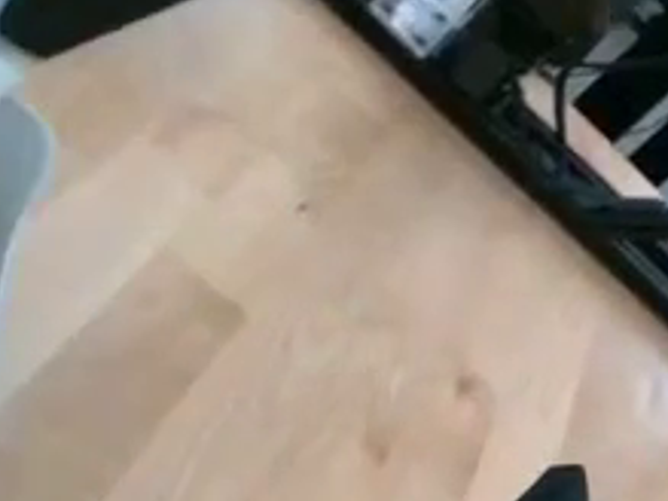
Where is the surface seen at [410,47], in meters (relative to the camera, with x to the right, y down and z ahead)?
(0.054, -0.138, 0.690)

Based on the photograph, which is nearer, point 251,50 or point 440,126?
point 251,50

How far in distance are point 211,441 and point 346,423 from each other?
0.072m

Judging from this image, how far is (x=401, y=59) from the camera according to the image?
69.1cm

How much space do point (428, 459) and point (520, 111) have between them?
1.069ft

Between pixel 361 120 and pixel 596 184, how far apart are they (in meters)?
0.203

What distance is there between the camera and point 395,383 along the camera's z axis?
0.504 metres

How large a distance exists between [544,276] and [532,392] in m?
0.107

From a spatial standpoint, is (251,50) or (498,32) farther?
(498,32)

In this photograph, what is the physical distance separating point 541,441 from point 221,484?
0.207 m

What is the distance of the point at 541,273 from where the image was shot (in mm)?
649

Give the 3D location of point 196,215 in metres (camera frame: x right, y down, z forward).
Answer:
(-0.061, -0.016, 0.498)

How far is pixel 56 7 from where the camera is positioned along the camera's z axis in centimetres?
18.4

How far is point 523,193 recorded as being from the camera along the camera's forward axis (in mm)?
694

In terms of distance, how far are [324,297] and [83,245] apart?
0.120 m

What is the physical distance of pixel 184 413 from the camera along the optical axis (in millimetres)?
424

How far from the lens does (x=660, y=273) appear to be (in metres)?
0.714

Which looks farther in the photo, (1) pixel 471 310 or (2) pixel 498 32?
(2) pixel 498 32

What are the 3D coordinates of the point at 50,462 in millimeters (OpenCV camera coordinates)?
(-98, 76, 378)

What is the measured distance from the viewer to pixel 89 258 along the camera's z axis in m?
0.447

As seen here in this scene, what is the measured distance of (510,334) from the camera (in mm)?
587
